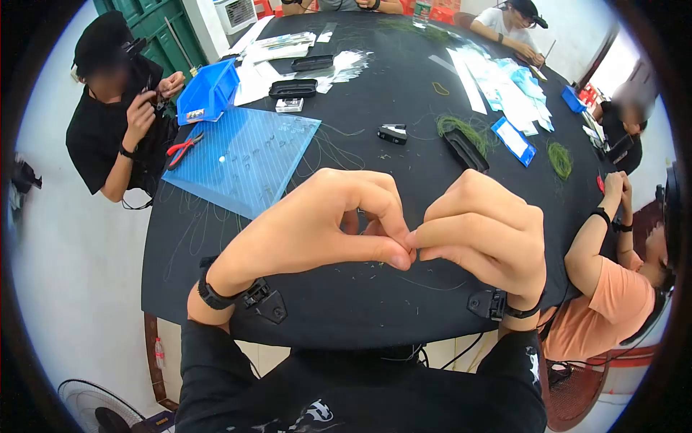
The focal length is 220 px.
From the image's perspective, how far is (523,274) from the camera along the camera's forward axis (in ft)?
0.296

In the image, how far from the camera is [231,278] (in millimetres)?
135

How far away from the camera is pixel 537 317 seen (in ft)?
0.681

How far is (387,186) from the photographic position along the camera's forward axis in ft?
0.492

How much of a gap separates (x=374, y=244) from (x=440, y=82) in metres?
0.558

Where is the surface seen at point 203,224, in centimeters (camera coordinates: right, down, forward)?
(-25.7, 1.2, 34.0)

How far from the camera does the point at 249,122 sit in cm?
41.7

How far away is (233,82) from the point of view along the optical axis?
16.86 inches

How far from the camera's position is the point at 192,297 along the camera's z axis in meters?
0.218

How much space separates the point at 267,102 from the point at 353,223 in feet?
1.346

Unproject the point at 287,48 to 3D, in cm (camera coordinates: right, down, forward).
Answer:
(-17.0, -49.6, 49.2)

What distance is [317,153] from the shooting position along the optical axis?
38.6cm

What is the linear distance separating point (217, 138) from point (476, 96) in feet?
2.186

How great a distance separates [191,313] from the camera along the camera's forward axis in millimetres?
214

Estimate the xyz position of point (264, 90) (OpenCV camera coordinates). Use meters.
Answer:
(-0.196, -0.306, 0.441)
